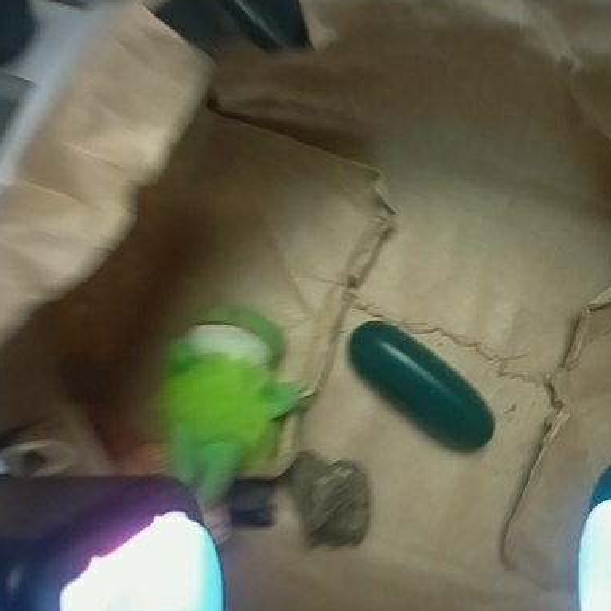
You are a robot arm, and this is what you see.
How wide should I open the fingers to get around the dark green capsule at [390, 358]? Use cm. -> I'd put it at 2.6 cm.
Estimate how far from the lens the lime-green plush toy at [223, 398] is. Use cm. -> It's 18.2 cm away.
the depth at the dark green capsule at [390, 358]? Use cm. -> Roughly 21.6 cm.
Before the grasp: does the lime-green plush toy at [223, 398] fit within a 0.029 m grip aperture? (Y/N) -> N
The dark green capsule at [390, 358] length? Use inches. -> It comes to about 2.8 in.
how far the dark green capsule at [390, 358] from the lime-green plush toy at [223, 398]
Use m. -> Looks like 0.069 m.
